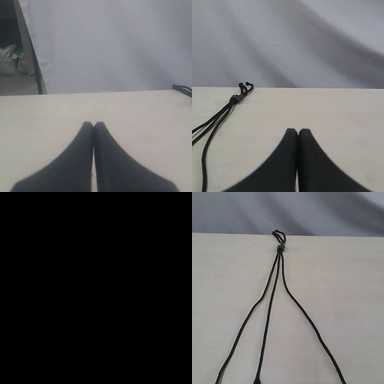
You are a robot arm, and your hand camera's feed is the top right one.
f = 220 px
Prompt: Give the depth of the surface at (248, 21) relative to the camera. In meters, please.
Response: The depth is 0.956 m.

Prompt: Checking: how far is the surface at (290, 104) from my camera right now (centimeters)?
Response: 63.3 cm.

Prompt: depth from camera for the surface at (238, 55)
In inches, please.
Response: Maybe 41.5 in.

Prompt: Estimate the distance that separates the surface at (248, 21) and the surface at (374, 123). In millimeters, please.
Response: The distance is about 702 mm.

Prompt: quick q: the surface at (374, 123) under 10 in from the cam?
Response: No

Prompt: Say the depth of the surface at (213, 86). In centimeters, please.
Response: 117.4 cm from the camera.

